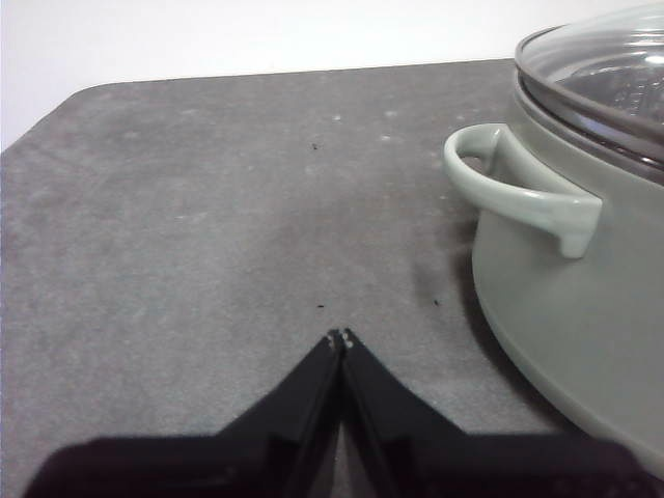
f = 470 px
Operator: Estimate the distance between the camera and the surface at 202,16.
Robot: Around 67.8 centimetres.
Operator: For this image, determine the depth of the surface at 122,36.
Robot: Around 68.7 centimetres.
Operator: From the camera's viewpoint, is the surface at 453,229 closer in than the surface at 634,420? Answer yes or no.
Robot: No.
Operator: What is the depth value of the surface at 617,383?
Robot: Around 18.0 centimetres.
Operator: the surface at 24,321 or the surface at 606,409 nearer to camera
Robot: The surface at 606,409.
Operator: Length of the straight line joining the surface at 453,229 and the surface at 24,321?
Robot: Around 30.3 centimetres.
